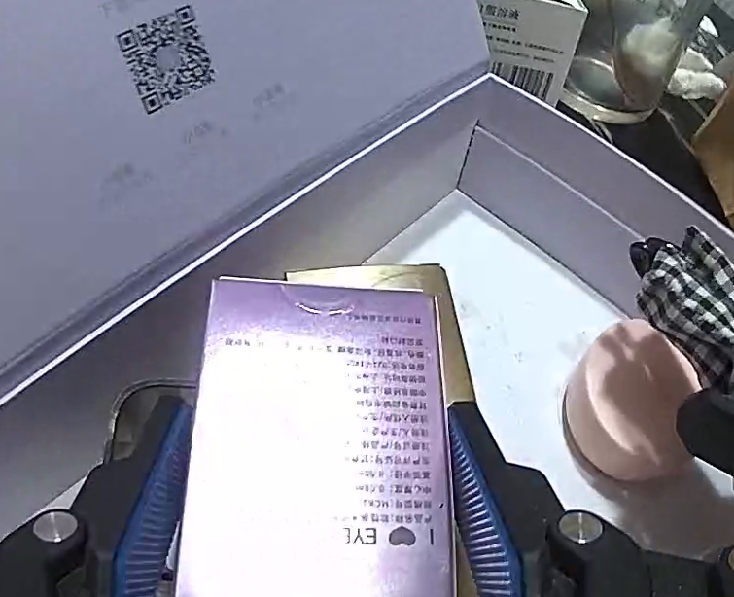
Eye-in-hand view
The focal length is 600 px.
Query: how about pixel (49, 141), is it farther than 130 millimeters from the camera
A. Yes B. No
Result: B
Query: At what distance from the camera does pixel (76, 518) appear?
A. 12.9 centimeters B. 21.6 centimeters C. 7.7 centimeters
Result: C
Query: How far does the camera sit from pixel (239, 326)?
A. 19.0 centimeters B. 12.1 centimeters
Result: B
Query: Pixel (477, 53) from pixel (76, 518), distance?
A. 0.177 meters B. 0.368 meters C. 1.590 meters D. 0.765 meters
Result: A
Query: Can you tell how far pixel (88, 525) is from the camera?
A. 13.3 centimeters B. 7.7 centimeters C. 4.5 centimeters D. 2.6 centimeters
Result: B
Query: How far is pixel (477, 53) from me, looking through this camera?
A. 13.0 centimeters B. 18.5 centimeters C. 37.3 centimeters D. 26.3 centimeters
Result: B
